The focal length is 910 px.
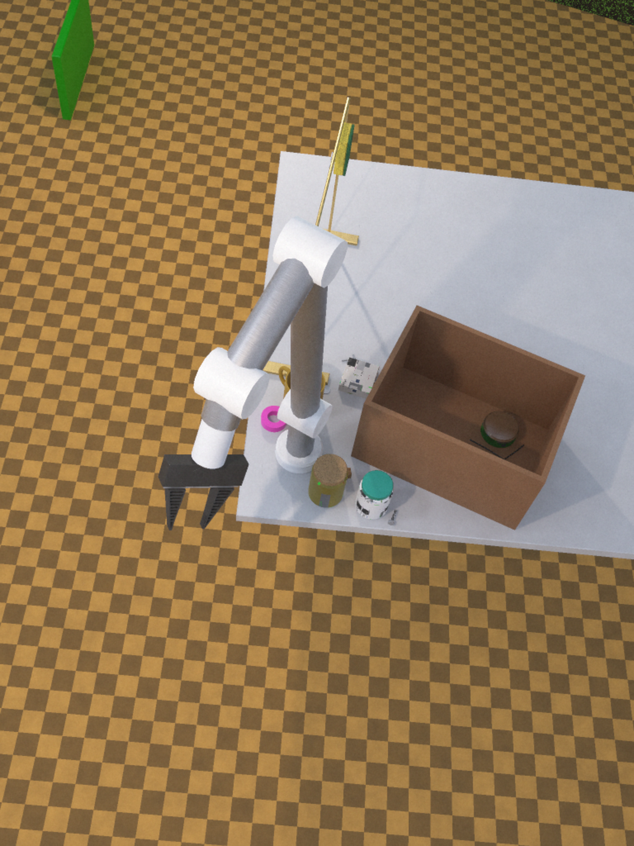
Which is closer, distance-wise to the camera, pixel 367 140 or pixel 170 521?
pixel 170 521

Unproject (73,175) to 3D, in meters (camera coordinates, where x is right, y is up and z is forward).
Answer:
(-0.960, 0.976, 3.573)

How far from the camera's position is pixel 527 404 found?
2111mm

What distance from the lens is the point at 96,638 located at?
260.9 cm

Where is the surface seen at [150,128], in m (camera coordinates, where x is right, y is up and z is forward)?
(-0.690, 1.221, 3.757)

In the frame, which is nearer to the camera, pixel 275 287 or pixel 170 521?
pixel 275 287

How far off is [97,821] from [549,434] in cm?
152.1

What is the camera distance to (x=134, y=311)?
10.652ft

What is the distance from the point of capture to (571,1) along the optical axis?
4473 millimetres

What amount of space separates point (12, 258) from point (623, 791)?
2.680 meters

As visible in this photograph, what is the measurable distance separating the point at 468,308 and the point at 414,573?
0.903 m

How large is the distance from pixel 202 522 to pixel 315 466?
16.14 inches

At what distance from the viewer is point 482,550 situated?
287.0cm

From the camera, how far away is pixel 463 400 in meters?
2.171

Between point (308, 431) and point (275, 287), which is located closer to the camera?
point (275, 287)

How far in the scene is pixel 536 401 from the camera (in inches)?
82.21

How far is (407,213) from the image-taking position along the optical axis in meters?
2.490
